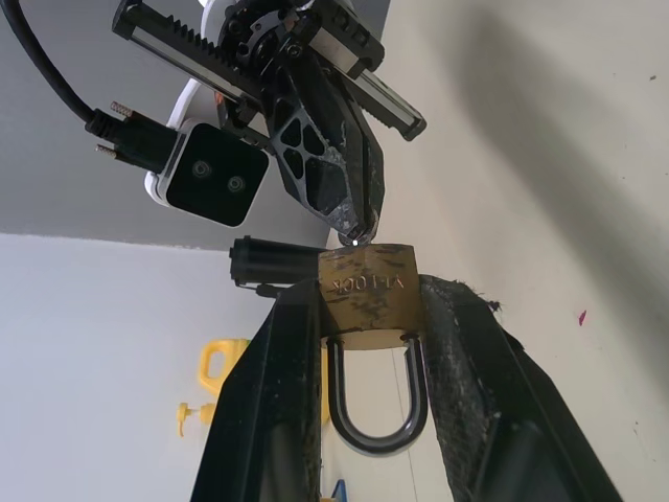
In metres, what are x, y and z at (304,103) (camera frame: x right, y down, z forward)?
(-0.009, -0.045, 0.123)

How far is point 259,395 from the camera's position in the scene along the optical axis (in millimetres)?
63

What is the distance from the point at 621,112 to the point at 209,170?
16.6 centimetres

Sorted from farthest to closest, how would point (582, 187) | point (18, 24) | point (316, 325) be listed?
point (582, 187) > point (18, 24) > point (316, 325)

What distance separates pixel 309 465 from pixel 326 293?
4.1 cm

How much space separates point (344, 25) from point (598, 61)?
0.110 m

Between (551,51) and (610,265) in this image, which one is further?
(551,51)

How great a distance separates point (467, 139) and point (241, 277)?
0.433 metres

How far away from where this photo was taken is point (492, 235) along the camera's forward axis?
0.234m

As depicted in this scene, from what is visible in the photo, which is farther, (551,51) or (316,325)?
(551,51)

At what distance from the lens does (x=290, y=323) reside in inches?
3.01

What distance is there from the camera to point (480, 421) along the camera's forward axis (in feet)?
0.200

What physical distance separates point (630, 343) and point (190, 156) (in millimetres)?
183

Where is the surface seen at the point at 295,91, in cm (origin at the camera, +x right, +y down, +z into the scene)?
(-1.2, -5.0, 12.7)

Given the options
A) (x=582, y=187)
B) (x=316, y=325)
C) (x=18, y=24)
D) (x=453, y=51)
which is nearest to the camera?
(x=316, y=325)

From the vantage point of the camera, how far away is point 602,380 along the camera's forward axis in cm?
15.2

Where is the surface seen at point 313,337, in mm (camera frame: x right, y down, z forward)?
(-4, 15, 74)

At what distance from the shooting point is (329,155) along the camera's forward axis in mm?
115

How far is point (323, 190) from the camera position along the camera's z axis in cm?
12.0

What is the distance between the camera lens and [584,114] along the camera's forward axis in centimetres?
17.2

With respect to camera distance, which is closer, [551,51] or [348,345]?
[348,345]

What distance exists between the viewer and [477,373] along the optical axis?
63 mm
